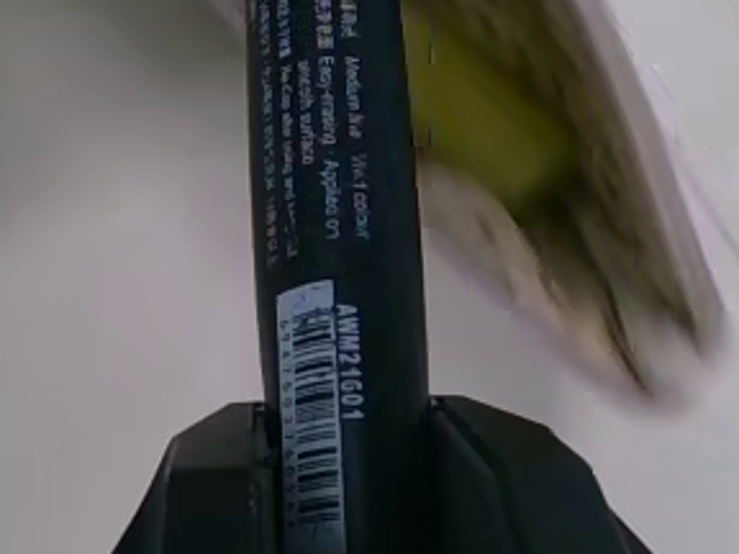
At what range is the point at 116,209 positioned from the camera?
191 mm

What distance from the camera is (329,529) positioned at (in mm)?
87

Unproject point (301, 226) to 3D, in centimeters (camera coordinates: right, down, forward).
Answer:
(-0.7, -0.5, 9.9)

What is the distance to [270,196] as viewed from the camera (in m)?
0.102

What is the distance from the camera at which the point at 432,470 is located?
0.302ft

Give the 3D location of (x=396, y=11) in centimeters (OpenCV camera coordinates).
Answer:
(0.3, -2.9, 11.4)

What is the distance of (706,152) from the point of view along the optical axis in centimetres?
34.1

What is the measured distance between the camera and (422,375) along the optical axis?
97mm

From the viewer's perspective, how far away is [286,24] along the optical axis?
10.9cm

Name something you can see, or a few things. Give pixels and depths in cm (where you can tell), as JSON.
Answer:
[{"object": "highlighter", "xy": [483, 121]}, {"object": "red marker", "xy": [322, 198], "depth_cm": 10.0}]

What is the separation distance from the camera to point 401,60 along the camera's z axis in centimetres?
11.1
